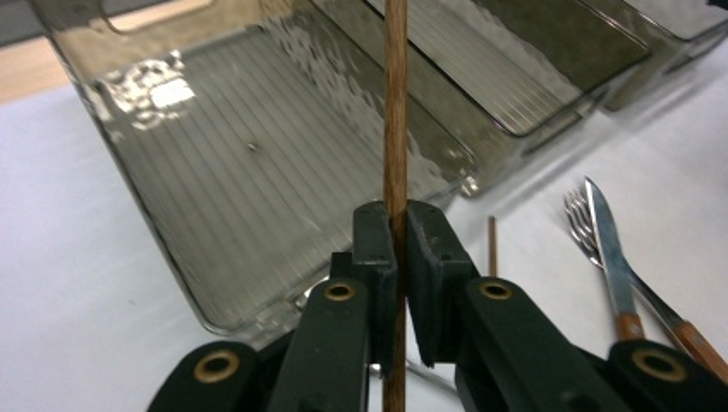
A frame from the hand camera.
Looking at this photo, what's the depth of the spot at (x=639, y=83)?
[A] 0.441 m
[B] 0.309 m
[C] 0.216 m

[B]

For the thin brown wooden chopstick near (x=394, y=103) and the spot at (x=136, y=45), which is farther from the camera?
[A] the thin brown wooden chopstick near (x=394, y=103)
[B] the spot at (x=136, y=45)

[B]

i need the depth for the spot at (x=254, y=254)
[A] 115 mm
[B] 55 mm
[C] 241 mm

[C]

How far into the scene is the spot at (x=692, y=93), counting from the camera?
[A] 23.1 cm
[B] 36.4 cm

[B]

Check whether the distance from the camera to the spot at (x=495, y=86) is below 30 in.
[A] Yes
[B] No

[A]

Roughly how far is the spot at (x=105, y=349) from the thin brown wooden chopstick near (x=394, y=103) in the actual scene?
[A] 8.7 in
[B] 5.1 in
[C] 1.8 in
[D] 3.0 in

[A]

